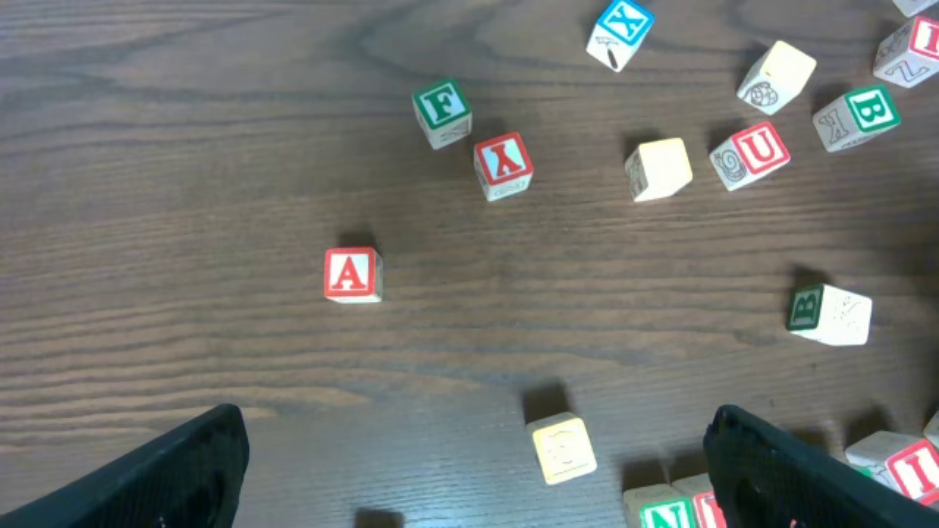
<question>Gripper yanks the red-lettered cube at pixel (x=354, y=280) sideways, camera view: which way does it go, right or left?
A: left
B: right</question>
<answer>B</answer>
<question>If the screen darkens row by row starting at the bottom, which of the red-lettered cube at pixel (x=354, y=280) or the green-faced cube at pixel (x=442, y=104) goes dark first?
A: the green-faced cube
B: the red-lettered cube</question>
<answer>B</answer>
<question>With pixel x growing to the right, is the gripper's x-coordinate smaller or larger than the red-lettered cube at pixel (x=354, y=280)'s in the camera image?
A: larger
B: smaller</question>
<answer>A</answer>
